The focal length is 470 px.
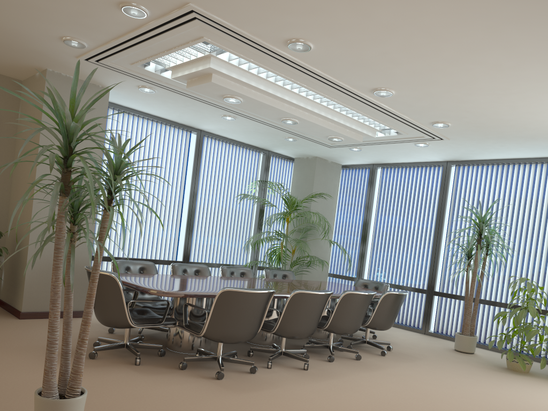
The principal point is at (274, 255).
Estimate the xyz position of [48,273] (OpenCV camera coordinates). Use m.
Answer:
(-2.82, 0.22, 5.92)

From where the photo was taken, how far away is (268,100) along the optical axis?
539 cm

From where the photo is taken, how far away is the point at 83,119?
221 centimetres

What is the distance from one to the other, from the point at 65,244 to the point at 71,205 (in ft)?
0.97

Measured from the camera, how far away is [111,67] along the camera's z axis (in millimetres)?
5302

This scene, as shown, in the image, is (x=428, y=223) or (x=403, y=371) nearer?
(x=403, y=371)

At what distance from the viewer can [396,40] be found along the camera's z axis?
3809 mm

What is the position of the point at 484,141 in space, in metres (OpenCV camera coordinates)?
(2.92, -1.59, 6.56)

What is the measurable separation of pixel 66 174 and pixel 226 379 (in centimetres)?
261

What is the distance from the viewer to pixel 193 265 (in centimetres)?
661

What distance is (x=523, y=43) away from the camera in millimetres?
3609

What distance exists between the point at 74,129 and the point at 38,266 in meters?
4.21

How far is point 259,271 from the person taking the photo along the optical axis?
9537mm

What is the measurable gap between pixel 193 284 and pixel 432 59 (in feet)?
10.3

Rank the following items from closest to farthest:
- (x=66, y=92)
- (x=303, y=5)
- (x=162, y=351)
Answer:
(x=303, y=5) → (x=162, y=351) → (x=66, y=92)

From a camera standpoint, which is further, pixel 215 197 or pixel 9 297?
pixel 215 197

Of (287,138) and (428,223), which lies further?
(428,223)

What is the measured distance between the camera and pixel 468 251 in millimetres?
7104

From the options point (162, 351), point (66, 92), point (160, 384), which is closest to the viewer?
point (160, 384)

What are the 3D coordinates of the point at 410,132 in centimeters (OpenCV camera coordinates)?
(190, -172, 657)

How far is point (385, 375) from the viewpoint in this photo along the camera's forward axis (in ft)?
16.9

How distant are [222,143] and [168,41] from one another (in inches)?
162

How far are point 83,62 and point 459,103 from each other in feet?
13.7
